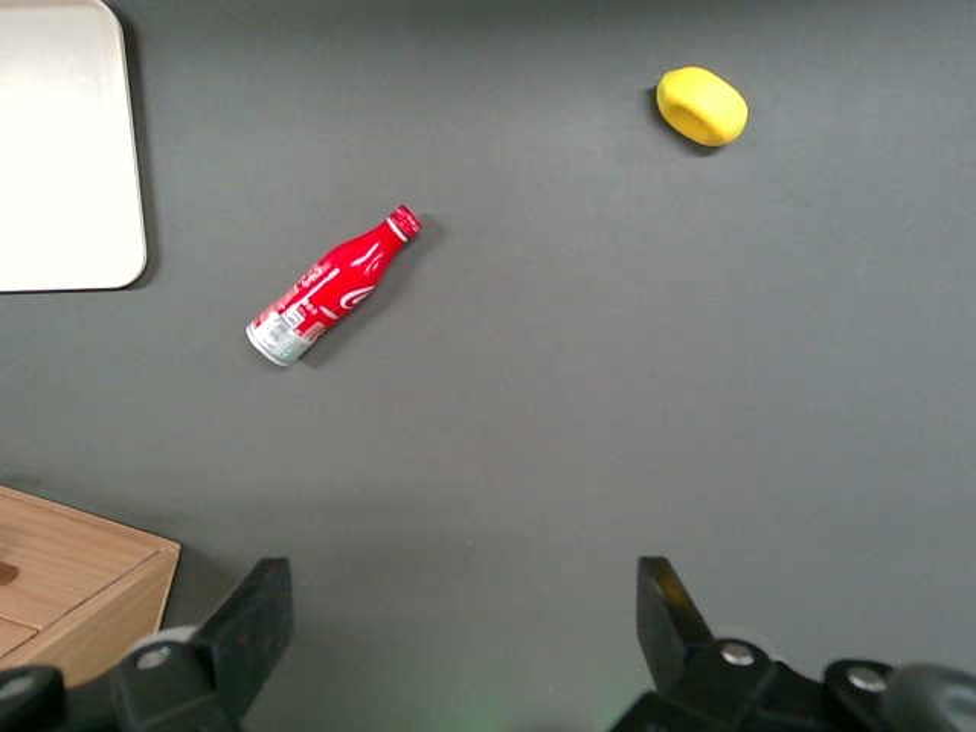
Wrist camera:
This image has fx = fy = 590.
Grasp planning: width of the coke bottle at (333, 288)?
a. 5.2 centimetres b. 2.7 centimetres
a
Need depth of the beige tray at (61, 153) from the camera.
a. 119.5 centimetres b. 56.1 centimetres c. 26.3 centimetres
b
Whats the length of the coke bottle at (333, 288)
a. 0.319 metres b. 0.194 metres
b
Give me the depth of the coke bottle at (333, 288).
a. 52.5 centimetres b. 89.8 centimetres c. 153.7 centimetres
a
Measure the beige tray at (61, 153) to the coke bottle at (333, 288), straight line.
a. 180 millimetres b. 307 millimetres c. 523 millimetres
b
